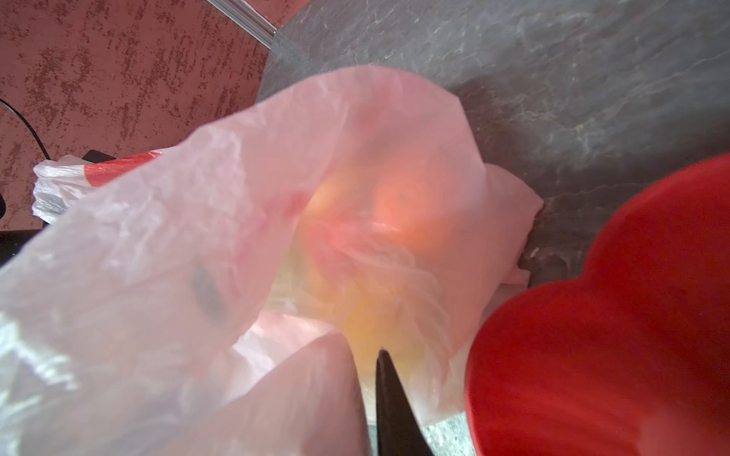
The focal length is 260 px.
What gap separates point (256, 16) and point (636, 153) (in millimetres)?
746

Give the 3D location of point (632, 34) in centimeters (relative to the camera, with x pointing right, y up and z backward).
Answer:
(15.7, 10.2, -14.8)

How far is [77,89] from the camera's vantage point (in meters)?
0.44

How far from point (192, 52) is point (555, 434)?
76.4 centimetres

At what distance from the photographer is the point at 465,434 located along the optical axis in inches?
6.33

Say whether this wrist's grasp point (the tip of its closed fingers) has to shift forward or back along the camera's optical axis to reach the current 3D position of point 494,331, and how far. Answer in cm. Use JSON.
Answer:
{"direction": "forward", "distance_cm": 2.6}

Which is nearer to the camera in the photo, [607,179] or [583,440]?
[583,440]

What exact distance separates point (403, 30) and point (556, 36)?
0.536 feet

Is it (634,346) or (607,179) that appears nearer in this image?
(634,346)

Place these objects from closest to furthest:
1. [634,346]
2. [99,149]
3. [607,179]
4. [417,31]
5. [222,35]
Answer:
1. [634,346]
2. [607,179]
3. [417,31]
4. [99,149]
5. [222,35]

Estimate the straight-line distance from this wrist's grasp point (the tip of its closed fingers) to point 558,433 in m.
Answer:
0.10

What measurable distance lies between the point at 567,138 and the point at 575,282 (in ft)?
0.33

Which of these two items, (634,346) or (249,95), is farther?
(249,95)

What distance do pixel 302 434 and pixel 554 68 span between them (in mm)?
236

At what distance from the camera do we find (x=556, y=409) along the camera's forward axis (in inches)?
4.71

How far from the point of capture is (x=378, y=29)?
322 millimetres

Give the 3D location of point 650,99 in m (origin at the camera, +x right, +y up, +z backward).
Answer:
(0.155, 0.062, -0.137)

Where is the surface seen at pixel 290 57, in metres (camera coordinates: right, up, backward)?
(-0.139, 0.306, -0.508)

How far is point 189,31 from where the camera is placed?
54.6cm

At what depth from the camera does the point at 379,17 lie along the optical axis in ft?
1.07

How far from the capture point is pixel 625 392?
0.11 m

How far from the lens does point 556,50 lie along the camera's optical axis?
0.573 feet

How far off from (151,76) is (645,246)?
2.375 ft

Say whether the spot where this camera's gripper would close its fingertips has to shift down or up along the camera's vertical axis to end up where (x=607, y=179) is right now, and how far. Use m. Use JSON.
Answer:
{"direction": "up", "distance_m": 0.073}

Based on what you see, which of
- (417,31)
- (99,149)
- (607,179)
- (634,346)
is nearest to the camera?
(634,346)

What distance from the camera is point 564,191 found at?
154mm

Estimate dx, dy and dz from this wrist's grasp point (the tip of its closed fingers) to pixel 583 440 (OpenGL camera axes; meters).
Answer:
(0.102, -0.043, -0.022)
